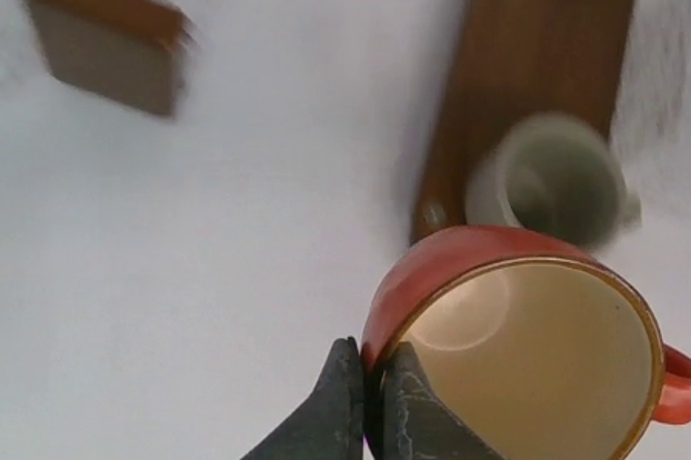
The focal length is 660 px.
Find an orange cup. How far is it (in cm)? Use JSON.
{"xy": [528, 328], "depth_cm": 16.0}
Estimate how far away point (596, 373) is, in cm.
15.2
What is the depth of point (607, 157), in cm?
30.6
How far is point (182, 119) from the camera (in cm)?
32.9
